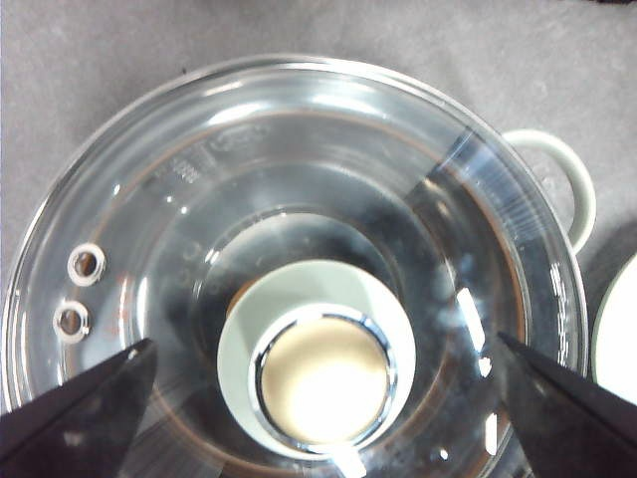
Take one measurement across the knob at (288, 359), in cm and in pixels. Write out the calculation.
True size ~ 7.0 cm
Opposite edges: (217, 359), (414, 359)
Apparent size = 414 - 217 = 197 px
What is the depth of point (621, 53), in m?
0.356
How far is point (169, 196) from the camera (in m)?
0.217
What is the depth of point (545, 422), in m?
0.090
